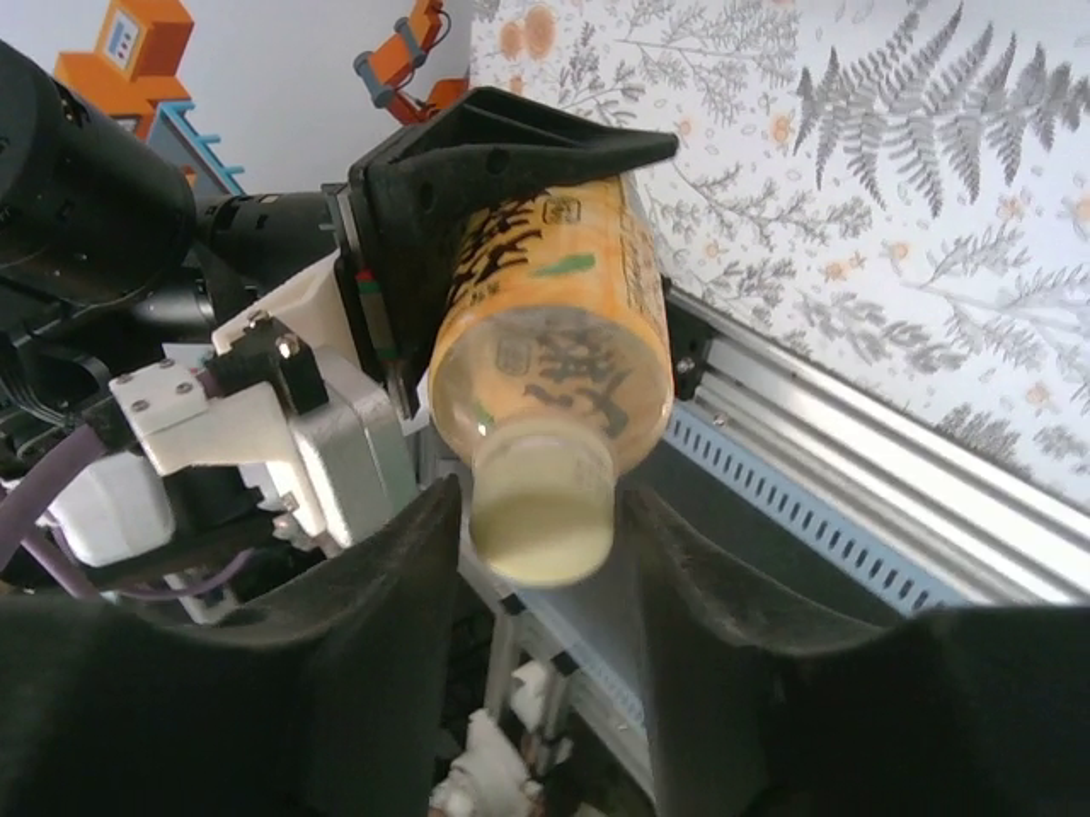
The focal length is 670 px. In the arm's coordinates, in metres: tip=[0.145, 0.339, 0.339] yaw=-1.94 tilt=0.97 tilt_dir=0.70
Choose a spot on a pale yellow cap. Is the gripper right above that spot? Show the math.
Pale yellow cap: pixel (542, 502)
Where the gripper would land: (634, 451)
Offset right in the image ≈ 0.014 m, ignoring height (the point only appears left of the landing spot because of the viewpoint)
Offset up in the image ≈ 0.010 m, ignoring height (the point only appears below the landing spot because of the viewpoint)
Image right, in the arm's axes = (cos(yaw), sin(yaw)) = (cos(-1.94), sin(-1.94)) = (-0.361, -0.933)
Image up, in the arm's axes = (-sin(yaw), cos(yaw)) = (0.933, -0.361)
Move = offset right * image right + offset up * image up = 0.014 * (-0.361, -0.933) + 0.010 * (0.933, -0.361) = (0.004, -0.017) m
Target = tip + move = (0.145, 0.339) + (0.004, -0.017) = (0.149, 0.322) m
Length of the move = sqrt(0.004^2 + (-0.017)^2) = 0.017 m
Lined up (within 0.02 m)? 0.017 < 0.02, so yes
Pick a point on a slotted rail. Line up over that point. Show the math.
Slotted rail: pixel (852, 460)
Where the gripper would land: (634, 451)
Offset right in the image ≈ -0.082 m, ignoring height (the point only appears right of the landing spot because of the viewpoint)
Offset up in the image ≈ -0.150 m
Image right, in the arm's axes = (cos(yaw), sin(yaw)) = (cos(-1.94), sin(-1.94)) = (-0.361, -0.933)
Image up, in the arm's axes = (-sin(yaw), cos(yaw)) = (0.933, -0.361)
Move = offset right * image right + offset up * image up = -0.082 * (-0.361, -0.933) + (-0.150) * (0.933, -0.361) = (-0.110, 0.131) m
Target = tip + move = (0.145, 0.339) + (-0.110, 0.131) = (0.035, 0.470) m
Length of the move = sqrt((-0.110)^2 + 0.131^2) = 0.171 m
Lined up already (within 0.02 m)? 0.171 >= 0.02, so no
